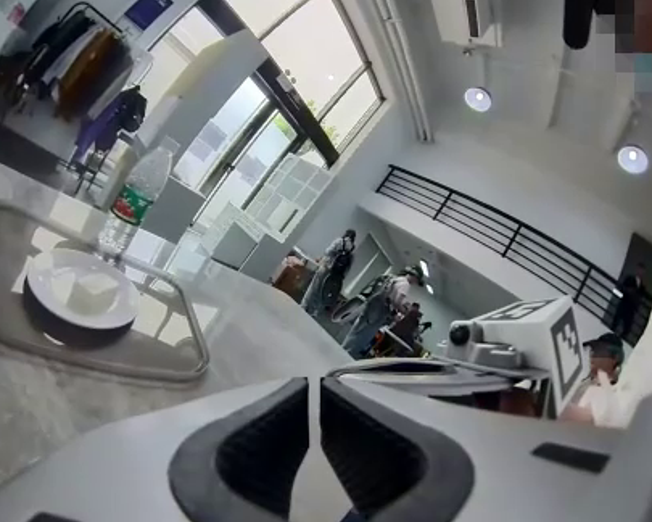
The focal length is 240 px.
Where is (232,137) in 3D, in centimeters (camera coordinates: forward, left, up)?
(316.6, 136.2, 182.0)

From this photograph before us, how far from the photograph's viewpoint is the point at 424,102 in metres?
4.56

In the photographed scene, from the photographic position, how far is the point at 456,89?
448.7cm

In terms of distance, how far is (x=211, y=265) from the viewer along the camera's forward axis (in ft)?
2.23

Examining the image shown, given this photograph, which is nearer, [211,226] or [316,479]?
[316,479]

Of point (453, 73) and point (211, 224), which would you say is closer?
point (211, 224)

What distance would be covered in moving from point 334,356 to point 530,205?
17.265ft

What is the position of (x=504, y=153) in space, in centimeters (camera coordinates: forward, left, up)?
(435.0, -389.6, 227.7)

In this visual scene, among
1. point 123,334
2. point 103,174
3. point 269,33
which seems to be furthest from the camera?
point 269,33

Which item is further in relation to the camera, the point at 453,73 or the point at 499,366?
the point at 453,73

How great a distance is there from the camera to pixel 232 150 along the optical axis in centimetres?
324.7

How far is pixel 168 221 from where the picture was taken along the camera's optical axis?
1633 millimetres

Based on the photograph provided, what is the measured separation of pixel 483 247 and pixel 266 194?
3.97 meters

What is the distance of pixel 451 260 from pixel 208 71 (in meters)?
4.82

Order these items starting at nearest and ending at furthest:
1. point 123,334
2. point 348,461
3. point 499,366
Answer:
point 348,461 < point 499,366 < point 123,334

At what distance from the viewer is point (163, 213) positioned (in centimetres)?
157.7

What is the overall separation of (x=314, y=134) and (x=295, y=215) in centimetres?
188.7

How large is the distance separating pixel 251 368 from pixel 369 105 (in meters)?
5.61

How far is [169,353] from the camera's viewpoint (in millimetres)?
276

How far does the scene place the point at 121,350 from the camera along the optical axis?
0.22m

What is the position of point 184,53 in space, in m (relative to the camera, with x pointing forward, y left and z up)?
(2.123, 1.715, 2.561)

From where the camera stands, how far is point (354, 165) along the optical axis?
4.65 metres

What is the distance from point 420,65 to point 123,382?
5.95 metres
